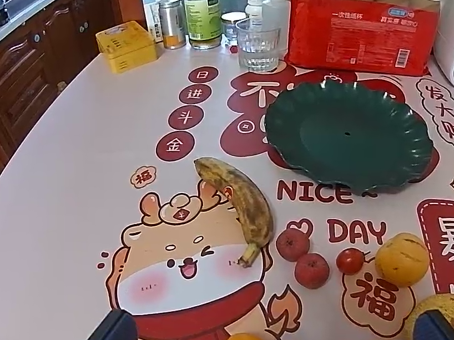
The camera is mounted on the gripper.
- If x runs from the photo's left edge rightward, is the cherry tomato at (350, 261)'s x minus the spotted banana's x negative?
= no
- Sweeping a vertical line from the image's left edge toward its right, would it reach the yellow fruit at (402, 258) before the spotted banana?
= no
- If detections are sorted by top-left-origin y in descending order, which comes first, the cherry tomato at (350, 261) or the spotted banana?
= the cherry tomato
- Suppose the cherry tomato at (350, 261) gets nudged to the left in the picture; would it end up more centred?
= yes
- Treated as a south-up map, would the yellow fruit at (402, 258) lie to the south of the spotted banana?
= no
